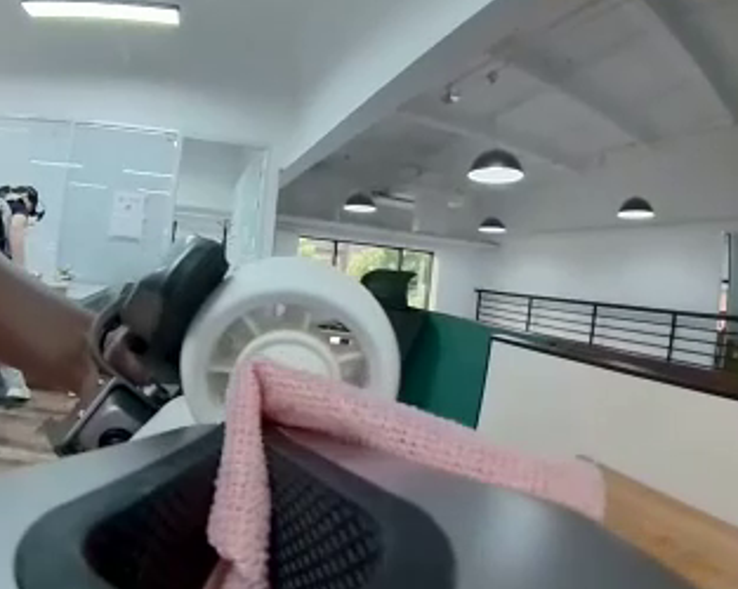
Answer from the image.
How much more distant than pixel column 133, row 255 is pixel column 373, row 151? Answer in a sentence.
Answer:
The depth of pixel column 373, row 151 minus the depth of pixel column 133, row 255 comes out to 2.73 metres.
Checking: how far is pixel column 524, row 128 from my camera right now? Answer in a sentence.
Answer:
Along the camera's viewing axis, pixel column 524, row 128 is 4.86 metres out.
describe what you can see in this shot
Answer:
A pink fabric strip hangs across the foreground, in front of a white wheel-like part with spokes and a dark gripper body. Someone's arm reaches in from the left next to some black hardware. Behind that there are glass partitions, dome pendant lights, a window and a black railing.
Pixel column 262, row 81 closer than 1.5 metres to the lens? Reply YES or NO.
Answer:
NO
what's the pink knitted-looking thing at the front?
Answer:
It's a folded strip of pink textured fabric, like a cloth or towel.
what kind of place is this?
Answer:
a bright indoor office or workshop space
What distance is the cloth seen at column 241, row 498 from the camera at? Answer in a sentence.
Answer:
Relative to the camera, the cloth seen at column 241, row 498 sits at a depth of 0.09 metres.
